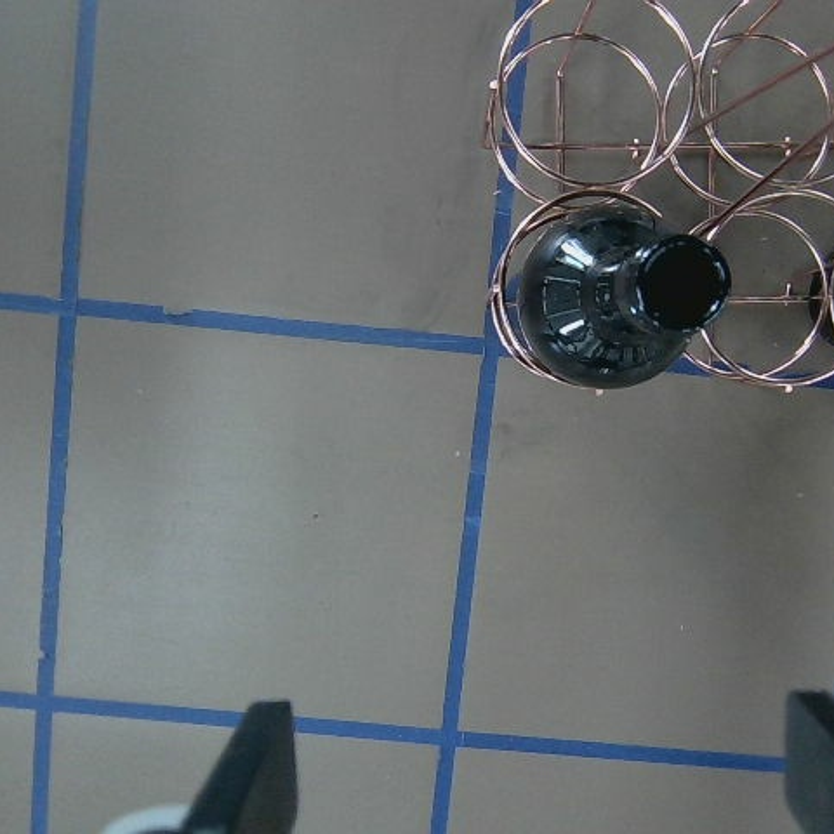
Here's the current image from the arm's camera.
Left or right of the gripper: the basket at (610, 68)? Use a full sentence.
With the gripper as reference, the basket at (610, 68) sits to the right.

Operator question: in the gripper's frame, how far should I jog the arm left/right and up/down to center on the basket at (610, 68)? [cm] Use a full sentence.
The in-plane displacement from the gripper axis to the basket at (610, 68) amounts to 6.4 centimeters right and 22.7 centimeters up.

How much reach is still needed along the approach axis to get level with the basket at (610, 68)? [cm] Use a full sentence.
Moving straight along its axis, the tool tip reaches the level of the basket at (610, 68) after 31.5 centimeters.

